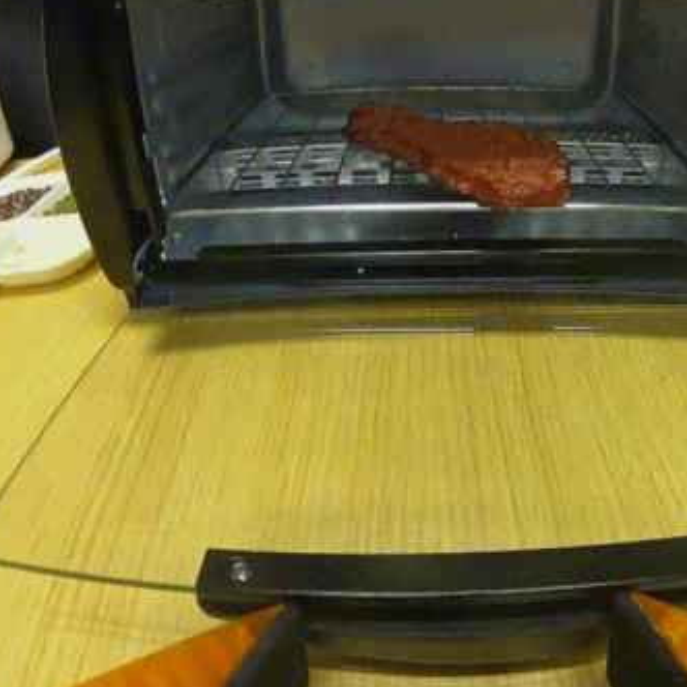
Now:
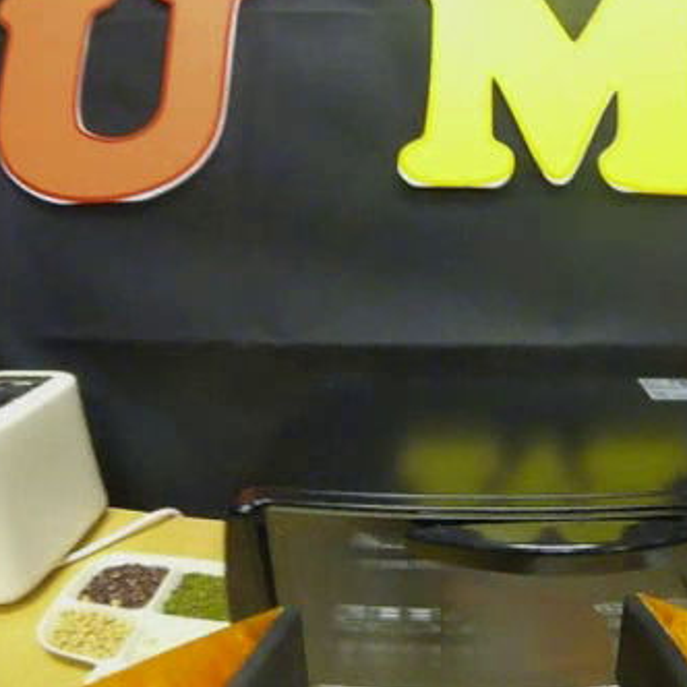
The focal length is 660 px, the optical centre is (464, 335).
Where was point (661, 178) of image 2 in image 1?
out of view
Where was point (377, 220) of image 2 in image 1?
out of view
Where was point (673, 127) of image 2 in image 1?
out of view
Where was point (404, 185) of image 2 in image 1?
out of view
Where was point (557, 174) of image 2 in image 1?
out of view
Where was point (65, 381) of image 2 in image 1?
out of view
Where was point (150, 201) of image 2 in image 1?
out of view
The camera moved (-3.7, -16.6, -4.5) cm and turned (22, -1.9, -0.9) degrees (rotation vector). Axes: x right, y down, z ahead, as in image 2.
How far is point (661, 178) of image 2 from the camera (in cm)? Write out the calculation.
Match in image 1: out of view, so can't triangulate
Depth by eye ≈ 60.3 cm
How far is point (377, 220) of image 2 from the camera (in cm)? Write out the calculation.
Match in image 1: out of view, so can't triangulate
Depth by eye ≈ 59.3 cm
